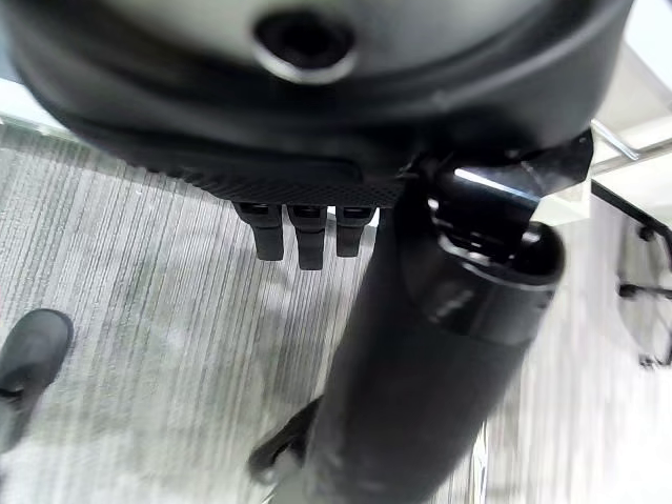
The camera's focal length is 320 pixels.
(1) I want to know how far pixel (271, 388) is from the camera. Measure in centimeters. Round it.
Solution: Roughly 58 centimeters.
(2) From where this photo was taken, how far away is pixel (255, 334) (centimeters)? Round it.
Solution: 59 centimeters, roughly.
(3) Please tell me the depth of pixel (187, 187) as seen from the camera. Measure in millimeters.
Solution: Somewhere near 581 millimeters.
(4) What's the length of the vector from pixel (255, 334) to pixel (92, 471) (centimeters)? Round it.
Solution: About 31 centimeters, straight-line.
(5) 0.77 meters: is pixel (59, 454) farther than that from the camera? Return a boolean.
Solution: False
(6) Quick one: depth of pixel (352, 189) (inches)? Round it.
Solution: Roughly 3 inches.
